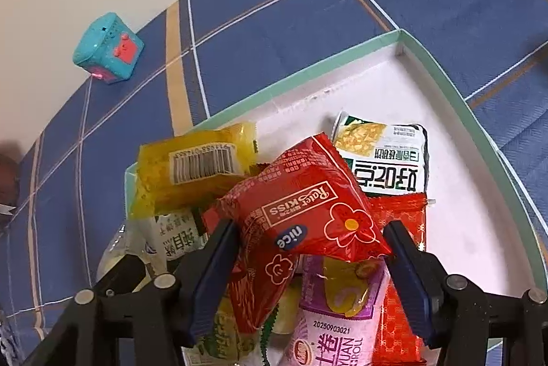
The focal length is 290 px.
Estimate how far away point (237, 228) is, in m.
0.104
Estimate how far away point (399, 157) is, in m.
0.173
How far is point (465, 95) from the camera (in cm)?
20.2
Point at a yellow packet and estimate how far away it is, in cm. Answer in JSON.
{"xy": [189, 168], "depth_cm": 18.0}
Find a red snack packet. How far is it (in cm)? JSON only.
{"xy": [306, 205], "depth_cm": 10.2}
